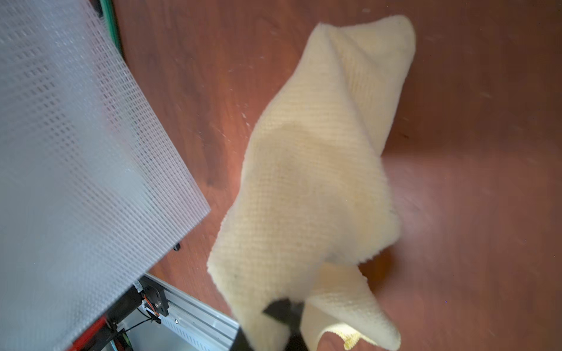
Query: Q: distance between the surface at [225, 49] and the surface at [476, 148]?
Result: Around 18.6 cm
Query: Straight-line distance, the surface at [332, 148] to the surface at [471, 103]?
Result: Around 8.7 cm
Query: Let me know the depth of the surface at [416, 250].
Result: Around 14.5 cm
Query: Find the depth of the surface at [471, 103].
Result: Around 11.0 cm
